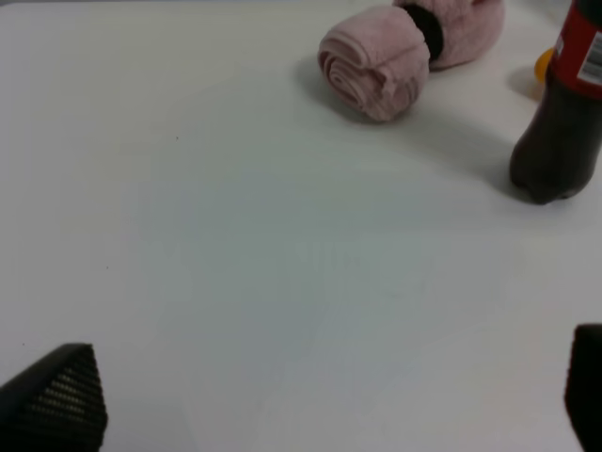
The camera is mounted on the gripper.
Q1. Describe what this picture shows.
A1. A white surface seen from above with a rolled pink towel, part of a dark bottle with a red label and a small orange object near the top right, and black gripper fingers at the lower corners.

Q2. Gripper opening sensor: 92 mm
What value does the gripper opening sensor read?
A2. 92 mm

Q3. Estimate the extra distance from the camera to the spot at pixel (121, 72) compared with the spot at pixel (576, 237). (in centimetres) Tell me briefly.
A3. Something like 12.8 centimeters.

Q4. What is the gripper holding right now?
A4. The gripper isn't holding anything.

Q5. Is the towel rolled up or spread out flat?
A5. Rolled up

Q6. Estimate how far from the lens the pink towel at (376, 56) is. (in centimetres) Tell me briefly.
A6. Around 45.9 centimeters.

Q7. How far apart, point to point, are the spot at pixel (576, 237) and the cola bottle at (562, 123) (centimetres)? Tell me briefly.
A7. Roughly 9.2 centimeters.

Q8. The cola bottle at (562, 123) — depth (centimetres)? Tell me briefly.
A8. The cola bottle at (562, 123) sits about 39.9 centimeters away.

